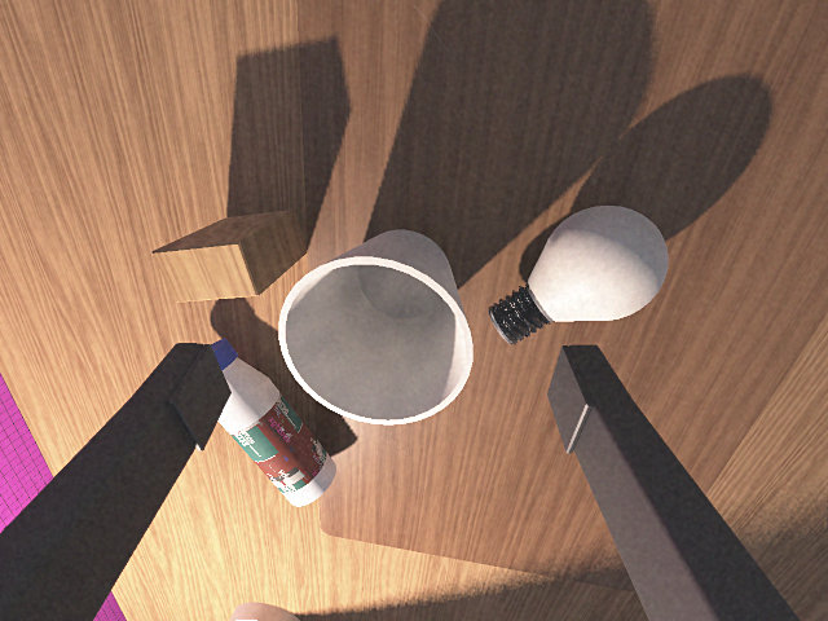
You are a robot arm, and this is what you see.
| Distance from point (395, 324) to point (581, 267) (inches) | 4.5 |
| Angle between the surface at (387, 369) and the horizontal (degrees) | 81 |
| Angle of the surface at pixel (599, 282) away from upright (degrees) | 73 |
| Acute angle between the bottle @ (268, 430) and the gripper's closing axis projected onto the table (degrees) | 63 |
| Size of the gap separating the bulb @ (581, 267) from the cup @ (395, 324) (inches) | 0.7 |
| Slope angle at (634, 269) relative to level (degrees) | 19 |
